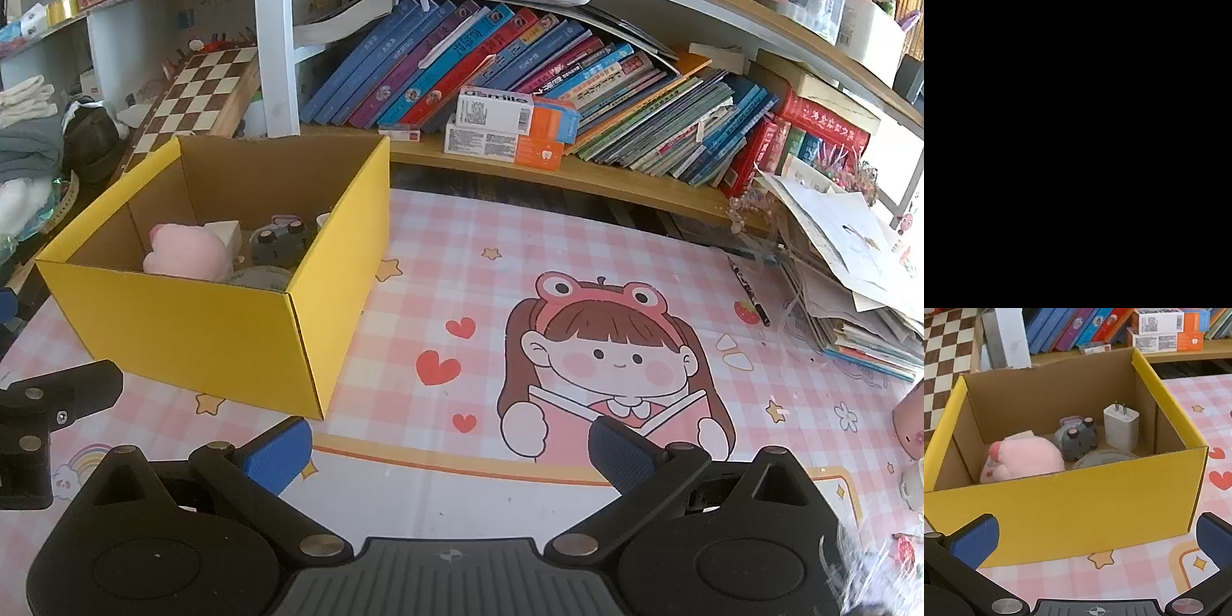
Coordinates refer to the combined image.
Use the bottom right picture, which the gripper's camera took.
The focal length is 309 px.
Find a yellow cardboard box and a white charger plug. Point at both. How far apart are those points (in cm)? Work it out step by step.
Yellow cardboard box: at (1057, 520), depth ≈ 24.5 cm
White charger plug: at (1121, 425), depth ≈ 38.0 cm
Gap in the image plane ≈ 10.5 cm
Depth gap = 38.0 - 24.5 = 13.5 cm
Straight-line distance = √(gap in the image plane² + depth gap²) = √(10.5² + 13.5²) = 17.1 cm
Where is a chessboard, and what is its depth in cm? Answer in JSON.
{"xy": [937, 372], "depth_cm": 43.3}
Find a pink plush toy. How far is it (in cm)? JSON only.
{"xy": [1019, 460], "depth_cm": 29.8}
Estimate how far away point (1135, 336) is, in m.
0.529
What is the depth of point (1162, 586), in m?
0.256
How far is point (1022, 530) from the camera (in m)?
0.246
